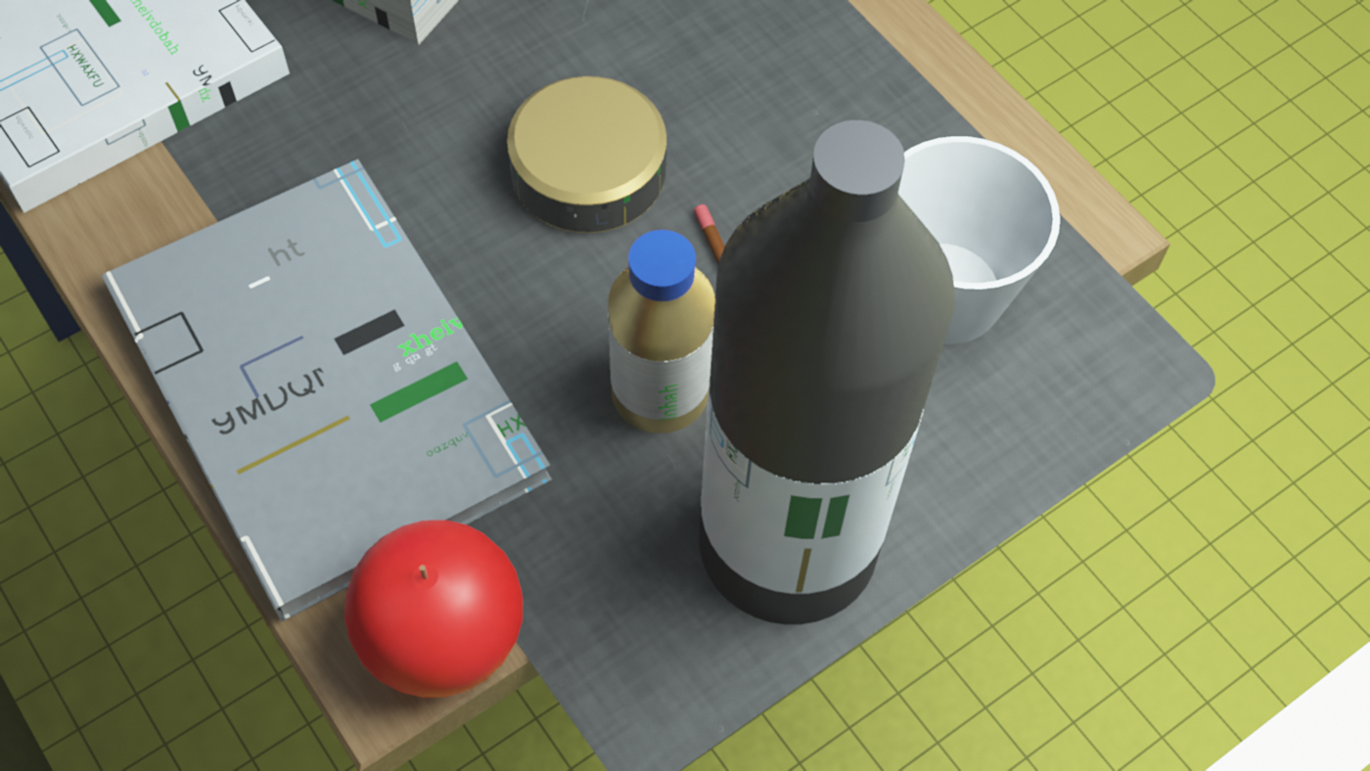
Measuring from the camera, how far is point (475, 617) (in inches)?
28.73

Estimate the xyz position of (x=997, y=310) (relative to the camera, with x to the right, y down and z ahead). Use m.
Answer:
(0.157, -0.038, 0.846)

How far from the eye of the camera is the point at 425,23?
0.961 meters

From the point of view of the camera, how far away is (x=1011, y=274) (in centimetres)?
87.3

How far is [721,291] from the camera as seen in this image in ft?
2.010

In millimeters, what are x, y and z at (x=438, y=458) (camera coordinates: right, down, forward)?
(-120, 36, 821)

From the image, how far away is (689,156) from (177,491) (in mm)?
860

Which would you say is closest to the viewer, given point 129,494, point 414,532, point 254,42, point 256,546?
point 414,532

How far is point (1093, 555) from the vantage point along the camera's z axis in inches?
62.65

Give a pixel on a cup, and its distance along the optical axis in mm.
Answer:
[981,222], 883 mm

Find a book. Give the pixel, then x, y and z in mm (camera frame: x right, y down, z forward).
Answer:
[323,383], at (-181, -1, 840)

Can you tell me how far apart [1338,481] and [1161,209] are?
1.128 feet

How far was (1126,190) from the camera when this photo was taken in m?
1.798

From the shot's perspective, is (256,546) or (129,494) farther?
(129,494)

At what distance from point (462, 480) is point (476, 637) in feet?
0.350

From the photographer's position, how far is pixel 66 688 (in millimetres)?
1508

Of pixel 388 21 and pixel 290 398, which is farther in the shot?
pixel 388 21

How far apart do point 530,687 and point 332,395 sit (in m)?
0.733

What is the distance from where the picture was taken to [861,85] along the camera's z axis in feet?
3.148
